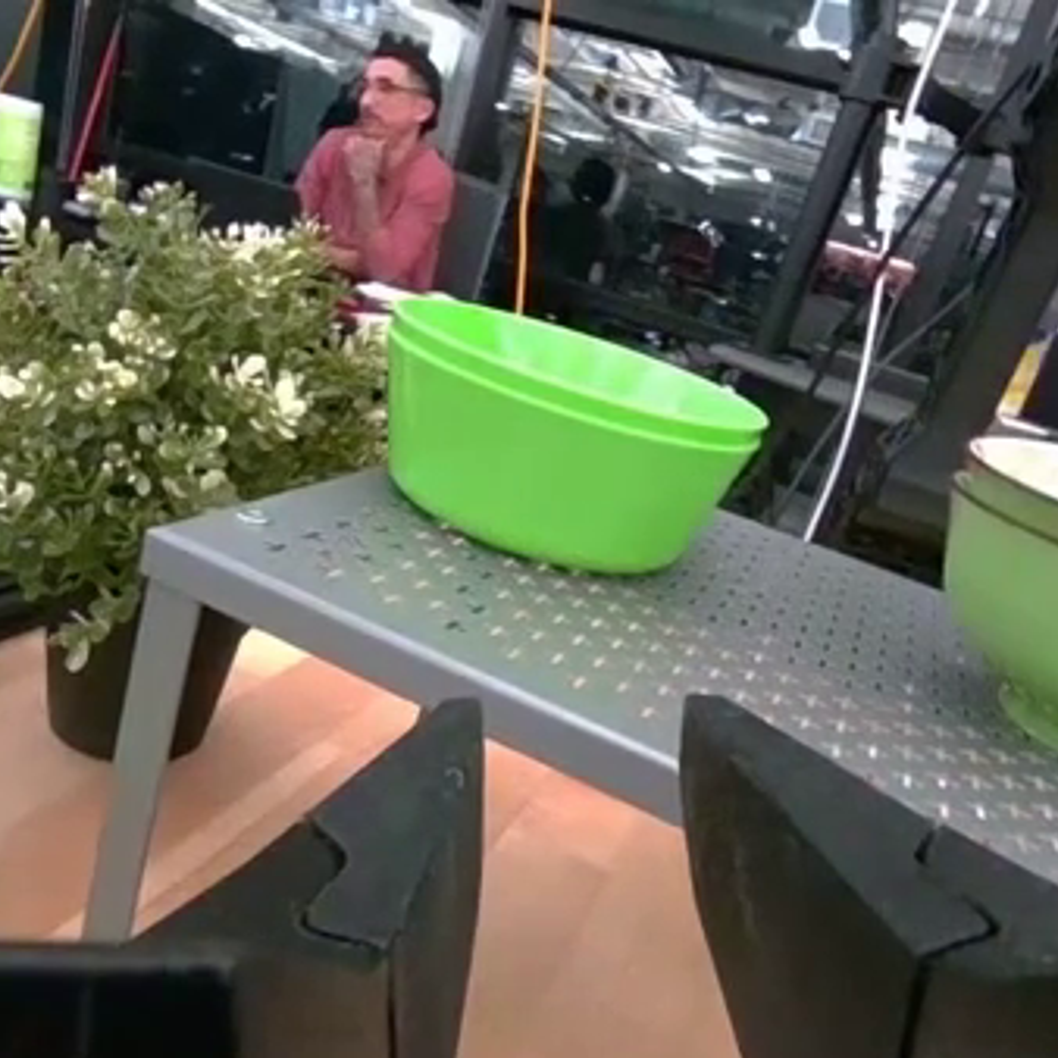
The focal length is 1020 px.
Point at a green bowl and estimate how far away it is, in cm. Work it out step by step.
Pixel: (593, 496)
Edge pixels: (390, 422), (703, 522)
Size in pixels = sqrt((703 - 390)^2 + (522 - 422)^2) = 329 px
Physical size: about 9.4 cm
Distance = focal length * physical size / size in pixels = 1020 * 9.4 / 329 = 29.1 cm
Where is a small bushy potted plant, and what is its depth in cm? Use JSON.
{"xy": [145, 389], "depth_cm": 31.4}
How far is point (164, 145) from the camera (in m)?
3.482
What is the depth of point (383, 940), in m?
0.061
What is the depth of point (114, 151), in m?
3.541
